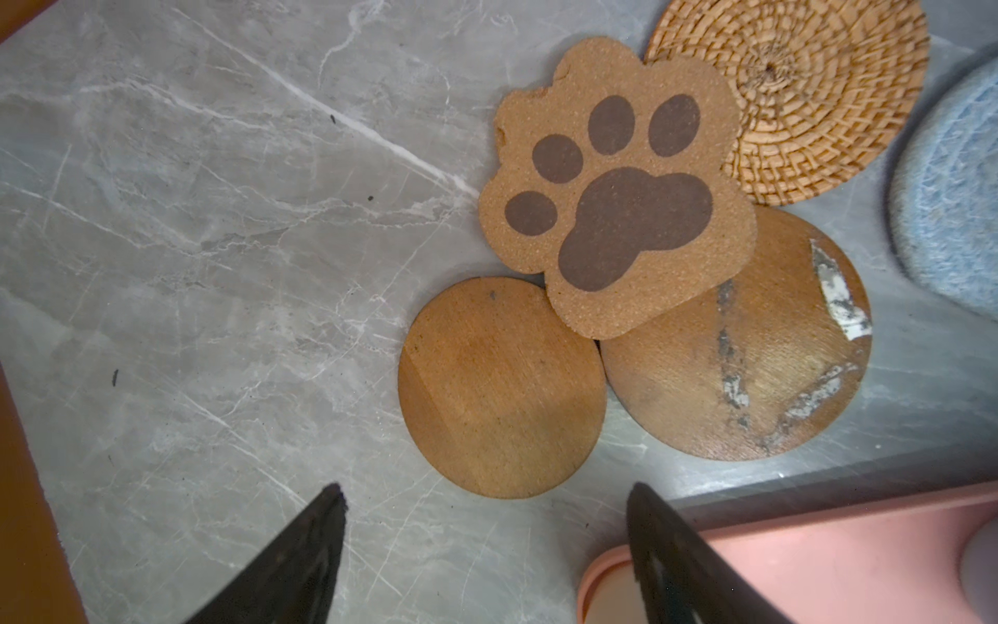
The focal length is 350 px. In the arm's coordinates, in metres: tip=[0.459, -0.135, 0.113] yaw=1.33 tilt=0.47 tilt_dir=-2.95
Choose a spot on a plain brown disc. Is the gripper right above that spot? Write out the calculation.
Plain brown disc: at (503, 387)
Spot straight below the gripper: (518, 403)
Gap right in the image: about -0.008 m
Gap up in the image: about 0.007 m
Image right, in the arm's axes = (cos(yaw), sin(yaw)) = (cos(1.33), sin(1.33)) = (0.238, 0.971)
Image up, in the arm's axes = (-sin(yaw), cos(yaw)) = (-0.971, 0.238)
Move = gap right * image right + gap up * image up = -0.008 * (0.238, 0.971) + 0.007 * (-0.971, 0.238) = (-0.009, -0.006) m
New position = tip + move = (0.459, -0.135) + (-0.009, -0.006) = (0.450, -0.141) m
Length of the move = sqrt((-0.009)^2 + (-0.006)^2) = 0.011 m
Lined up (within 0.02 m)? 0.011 < 0.02, so yes
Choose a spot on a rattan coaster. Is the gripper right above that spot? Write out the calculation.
Rattan coaster: at (799, 91)
Spot straight below the gripper: (518, 403)
Gap right in the image: about 0.121 m
Gap up in the image: about 0.135 m
Image right, in the arm's axes = (cos(yaw), sin(yaw)) = (cos(1.33), sin(1.33)) = (0.238, 0.971)
Image up, in the arm's axes = (-sin(yaw), cos(yaw)) = (-0.971, 0.238)
Move = gap right * image right + gap up * image up = 0.121 * (0.238, 0.971) + 0.135 * (-0.971, 0.238) = (-0.102, 0.150) m
New position = tip + move = (0.459, -0.135) + (-0.102, 0.150) = (0.357, 0.015) m
Length of the move = sqrt((-0.102)^2 + 0.150^2) = 0.181 m
Lined up (within 0.02 m)? 0.181 >= 0.02, so no
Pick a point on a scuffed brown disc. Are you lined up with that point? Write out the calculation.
Scuffed brown disc: at (757, 366)
Spot straight below the gripper: (518, 403)
Gap right in the image: about 0.108 m
Gap up in the image: about 0.022 m
Image right, in the arm's axes = (cos(yaw), sin(yaw)) = (cos(1.33), sin(1.33)) = (0.238, 0.971)
Image up, in the arm's axes = (-sin(yaw), cos(yaw)) = (-0.971, 0.238)
Move = gap right * image right + gap up * image up = 0.108 * (0.238, 0.971) + 0.022 * (-0.971, 0.238) = (0.004, 0.110) m
New position = tip + move = (0.459, -0.135) + (0.004, 0.110) = (0.463, -0.025) m
Length of the move = sqrt(0.004^2 + 0.110^2) = 0.110 m
Lined up (within 0.02 m)? 0.110 >= 0.02, so no
